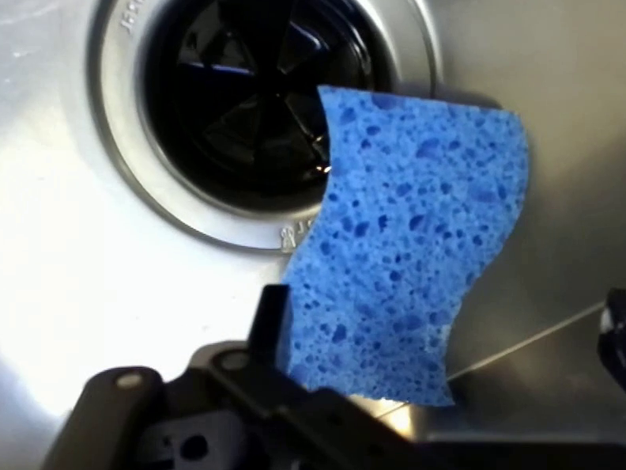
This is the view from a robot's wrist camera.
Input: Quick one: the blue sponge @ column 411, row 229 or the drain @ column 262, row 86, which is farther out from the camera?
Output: Comparing the drain @ column 262, row 86 with the blue sponge @ column 411, row 229, the object at greater depth is the drain.
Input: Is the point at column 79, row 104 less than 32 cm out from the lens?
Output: yes
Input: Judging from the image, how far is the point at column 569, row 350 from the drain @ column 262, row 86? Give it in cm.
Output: The actual distance between the point at column 569, row 350 and the drain @ column 262, row 86 is close to 16.0 cm.
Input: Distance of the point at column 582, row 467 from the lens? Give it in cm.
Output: From the lens, the point at column 582, row 467 is about 8.8 cm away.
